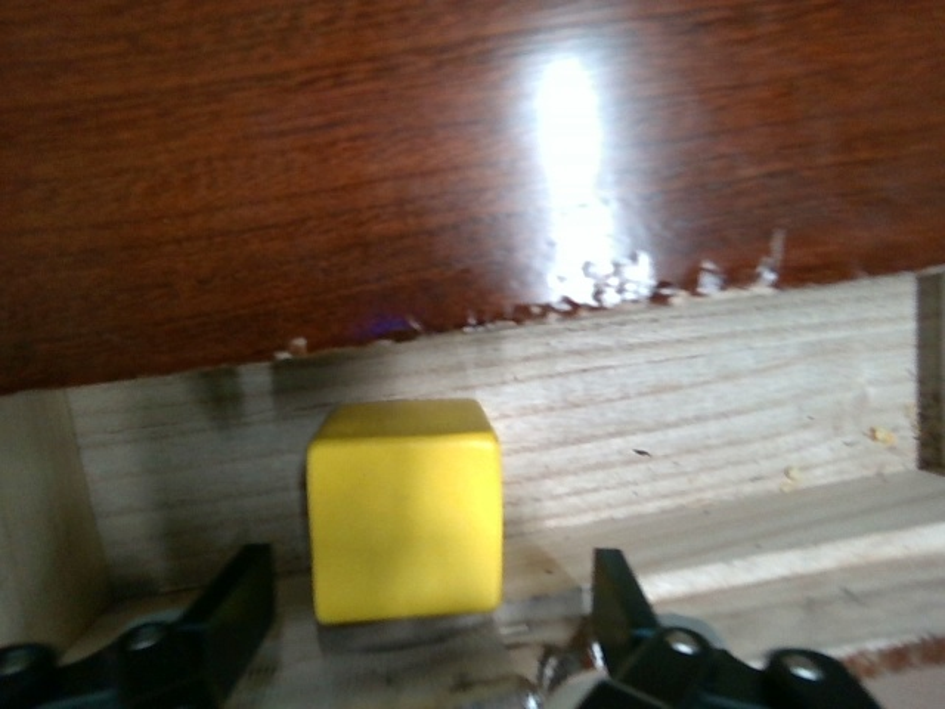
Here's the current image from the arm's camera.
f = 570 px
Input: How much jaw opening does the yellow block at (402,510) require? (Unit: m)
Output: Looks like 0.051m.
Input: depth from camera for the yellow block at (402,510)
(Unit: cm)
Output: 15.4cm, roughly.
